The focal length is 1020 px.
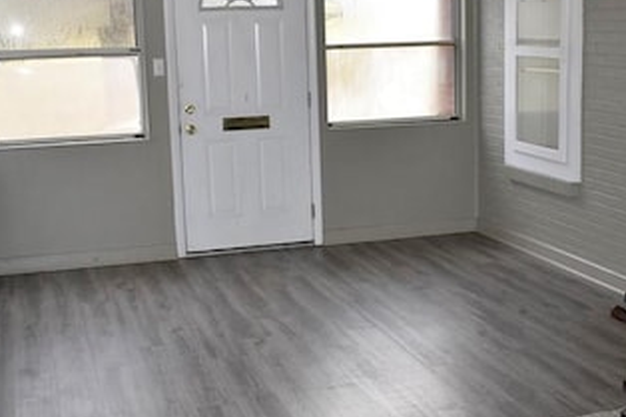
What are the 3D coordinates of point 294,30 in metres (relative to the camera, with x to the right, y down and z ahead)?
(-0.13, -1.25, 7.19)

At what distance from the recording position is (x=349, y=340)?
5265mm

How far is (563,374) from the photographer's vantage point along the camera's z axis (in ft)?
15.2

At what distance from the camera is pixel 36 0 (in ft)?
22.1

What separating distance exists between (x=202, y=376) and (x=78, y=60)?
2910mm

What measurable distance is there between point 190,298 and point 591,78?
8.94 feet

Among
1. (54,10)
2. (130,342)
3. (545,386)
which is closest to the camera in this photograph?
(545,386)

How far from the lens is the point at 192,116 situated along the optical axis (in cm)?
710

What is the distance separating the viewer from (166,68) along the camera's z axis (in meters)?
6.99

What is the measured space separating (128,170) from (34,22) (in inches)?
44.8

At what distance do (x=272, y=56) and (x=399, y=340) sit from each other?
8.93 feet

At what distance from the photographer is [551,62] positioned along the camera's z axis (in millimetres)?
6419

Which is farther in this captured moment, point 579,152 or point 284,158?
point 284,158

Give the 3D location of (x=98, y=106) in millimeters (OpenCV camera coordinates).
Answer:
(-1444, -687, 6968)

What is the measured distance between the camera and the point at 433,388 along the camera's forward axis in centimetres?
452

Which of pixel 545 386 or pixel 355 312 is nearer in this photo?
pixel 545 386

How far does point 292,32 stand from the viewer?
7.19m

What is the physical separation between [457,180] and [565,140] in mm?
1489

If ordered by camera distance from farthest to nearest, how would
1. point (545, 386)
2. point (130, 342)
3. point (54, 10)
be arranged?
point (54, 10)
point (130, 342)
point (545, 386)

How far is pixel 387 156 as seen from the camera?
24.7ft

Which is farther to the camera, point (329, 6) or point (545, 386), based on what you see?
point (329, 6)

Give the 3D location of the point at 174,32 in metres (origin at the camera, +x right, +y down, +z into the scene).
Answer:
(-0.94, -1.19, 6.97)

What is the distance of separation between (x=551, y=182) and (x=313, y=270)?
1650 mm
